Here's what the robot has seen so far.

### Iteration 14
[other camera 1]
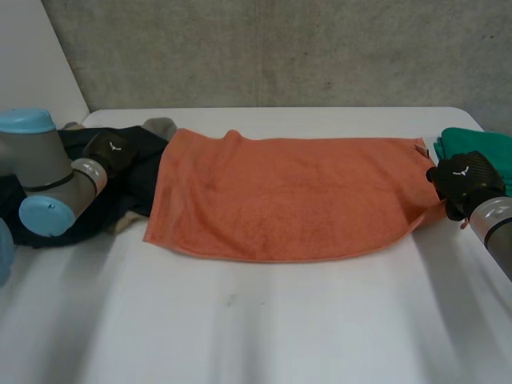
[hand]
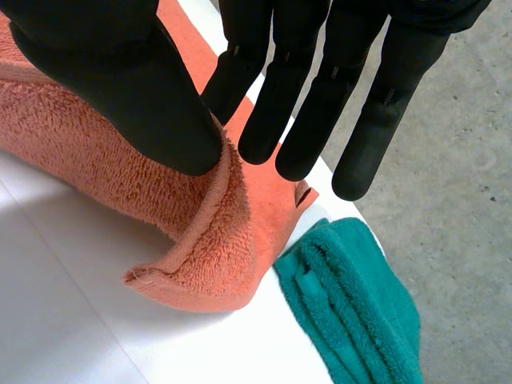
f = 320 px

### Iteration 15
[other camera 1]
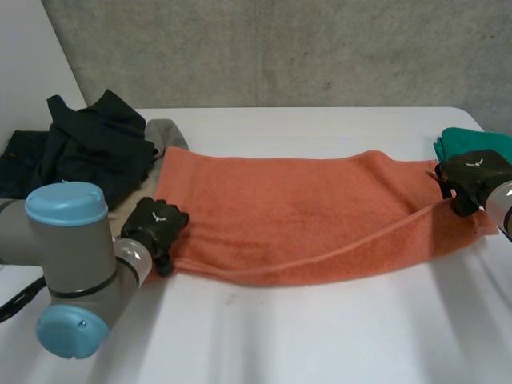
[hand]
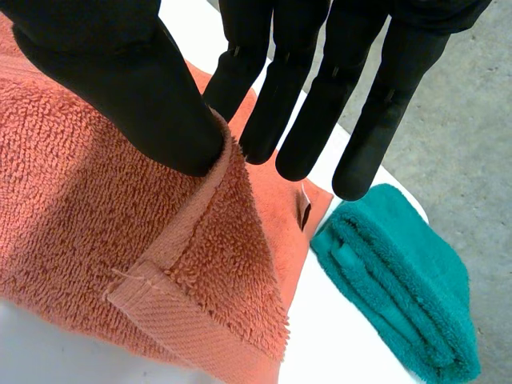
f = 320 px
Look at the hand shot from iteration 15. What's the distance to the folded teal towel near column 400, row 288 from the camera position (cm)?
Approximately 26.8 centimetres

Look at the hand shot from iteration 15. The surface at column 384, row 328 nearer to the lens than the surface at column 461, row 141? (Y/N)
Y

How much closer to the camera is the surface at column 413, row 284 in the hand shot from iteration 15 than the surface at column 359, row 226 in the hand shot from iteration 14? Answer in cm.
13.9 centimetres

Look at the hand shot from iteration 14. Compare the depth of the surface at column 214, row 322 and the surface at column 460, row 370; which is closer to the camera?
The surface at column 214, row 322

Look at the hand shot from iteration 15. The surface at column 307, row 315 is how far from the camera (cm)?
Approximately 25.2 centimetres

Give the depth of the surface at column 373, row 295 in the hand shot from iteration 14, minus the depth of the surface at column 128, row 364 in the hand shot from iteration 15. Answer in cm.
14.0 centimetres

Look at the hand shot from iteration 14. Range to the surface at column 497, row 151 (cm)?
Approximately 52.2 centimetres

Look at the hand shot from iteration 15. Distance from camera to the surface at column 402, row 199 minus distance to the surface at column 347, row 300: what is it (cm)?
Approximately 13.5 centimetres

